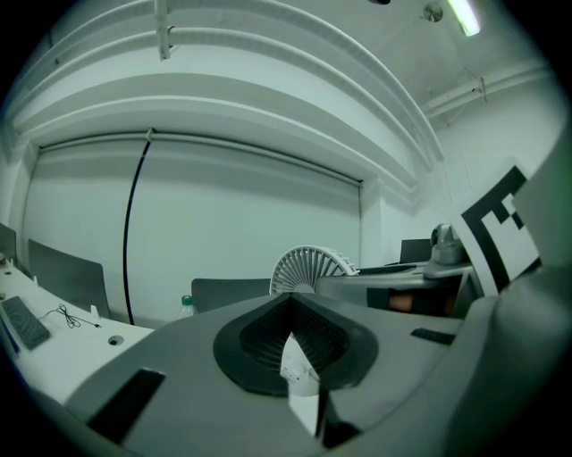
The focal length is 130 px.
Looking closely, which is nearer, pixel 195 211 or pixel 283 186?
pixel 195 211

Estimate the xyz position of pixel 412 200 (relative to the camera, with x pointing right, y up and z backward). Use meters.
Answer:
(1.744, 0.376, -1.464)

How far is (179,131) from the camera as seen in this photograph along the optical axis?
61.3 cm

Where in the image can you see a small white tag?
[299, 379]

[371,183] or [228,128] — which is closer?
[228,128]

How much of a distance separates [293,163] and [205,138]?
24.60 inches

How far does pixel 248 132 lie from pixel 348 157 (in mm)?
724

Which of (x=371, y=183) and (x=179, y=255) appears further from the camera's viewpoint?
(x=371, y=183)

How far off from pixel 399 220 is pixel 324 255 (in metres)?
1.591

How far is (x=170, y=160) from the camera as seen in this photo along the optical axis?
24.13 inches

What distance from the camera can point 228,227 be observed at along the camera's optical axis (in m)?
0.739

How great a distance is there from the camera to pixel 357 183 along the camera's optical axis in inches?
46.67

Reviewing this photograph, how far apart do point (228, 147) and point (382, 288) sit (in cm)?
99.3

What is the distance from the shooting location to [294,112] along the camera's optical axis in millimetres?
739

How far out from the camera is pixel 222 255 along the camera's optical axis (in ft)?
2.334

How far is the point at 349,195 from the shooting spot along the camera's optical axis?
1.158 m

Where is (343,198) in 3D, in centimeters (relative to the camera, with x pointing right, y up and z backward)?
(49.6, 25.4, -112.5)

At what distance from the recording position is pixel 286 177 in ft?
2.999
